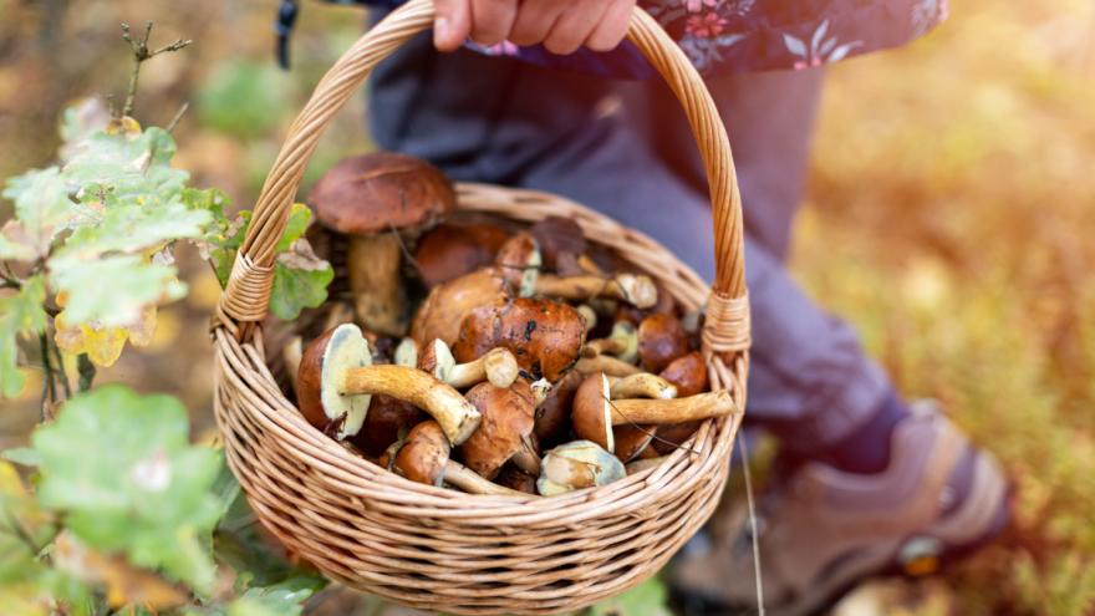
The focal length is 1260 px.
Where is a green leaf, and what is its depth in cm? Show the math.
Pixel: (133, 482)
Edges: (64, 407), (213, 581)
Size in the image = √((213 - 64)² + (581 - 407)²) = 229 px
Real size ≈ 9.8 cm
Depth = focal length · real size / size in the image = 1260 · 9.8 / 229 = 53.9 cm
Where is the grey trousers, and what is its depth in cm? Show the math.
Pixel: (652, 193)
Edges: (413, 40), (887, 383)
Size in the image = √((887 - 413)² + (383 - 40)²) = 585 px
Real size ≈ 46.3 cm
Depth = focal length · real size / size in the image = 1260 · 46.3 / 585 = 99.7 cm
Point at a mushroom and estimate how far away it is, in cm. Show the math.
Pixel: (381, 225)
Edges: (375, 330), (385, 152)
Size in the image = √((385 - 375)² + (330 - 152)²) = 178 px
Real size ≈ 11.5 cm
Depth = focal length · real size / size in the image = 1260 · 11.5 / 178 = 81.4 cm
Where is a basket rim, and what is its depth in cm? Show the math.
Pixel: (483, 504)
Edges: (218, 418), (740, 392)
Size in the image = √((740 - 218)² + (418 - 392)²) = 523 px
Real size ≈ 28.0 cm
Depth = focal length · real size / size in the image = 1260 · 28.0 / 523 = 67.5 cm
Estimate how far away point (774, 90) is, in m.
0.988
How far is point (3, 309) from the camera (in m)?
0.603
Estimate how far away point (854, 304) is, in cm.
136.8
